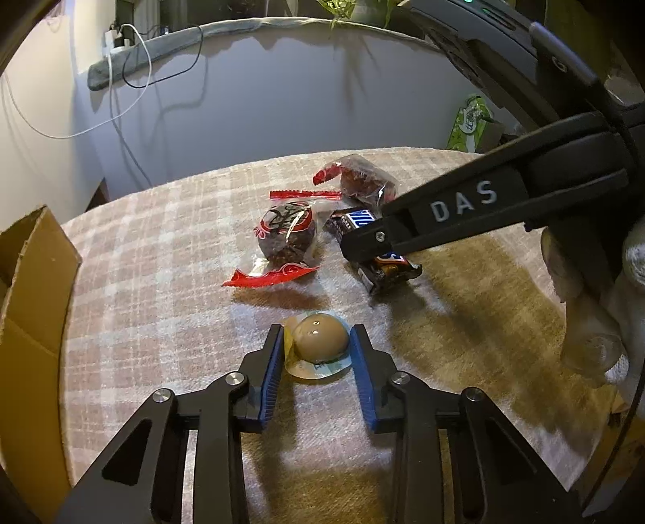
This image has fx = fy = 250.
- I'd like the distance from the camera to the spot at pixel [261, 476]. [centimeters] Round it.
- Estimated at 8cm.
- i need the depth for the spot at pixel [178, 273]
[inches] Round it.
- It's roughly 6in from the lens.
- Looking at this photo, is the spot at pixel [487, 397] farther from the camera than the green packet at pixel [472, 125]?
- No
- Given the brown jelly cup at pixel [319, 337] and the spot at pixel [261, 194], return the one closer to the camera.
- Going with the brown jelly cup at pixel [319, 337].
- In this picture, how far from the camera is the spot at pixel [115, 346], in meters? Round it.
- Roughly 0.11m.
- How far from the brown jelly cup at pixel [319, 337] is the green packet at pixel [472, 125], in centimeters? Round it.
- Roughly 89cm.
